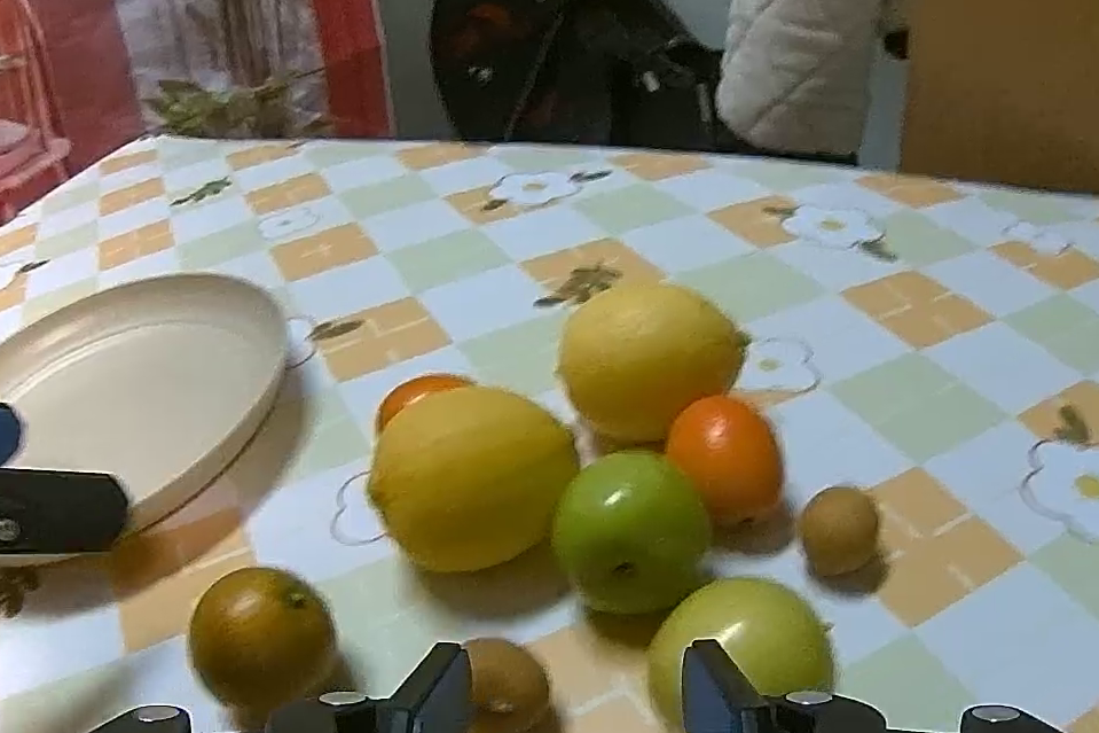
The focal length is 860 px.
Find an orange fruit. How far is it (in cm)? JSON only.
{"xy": [720, 442], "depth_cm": 26.5}
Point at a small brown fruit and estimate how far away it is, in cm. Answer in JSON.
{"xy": [841, 525], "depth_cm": 24.9}
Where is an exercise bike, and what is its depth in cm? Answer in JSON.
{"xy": [555, 44], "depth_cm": 124.7}
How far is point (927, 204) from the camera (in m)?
0.462
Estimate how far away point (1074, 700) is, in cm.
21.4
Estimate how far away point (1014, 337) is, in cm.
35.2
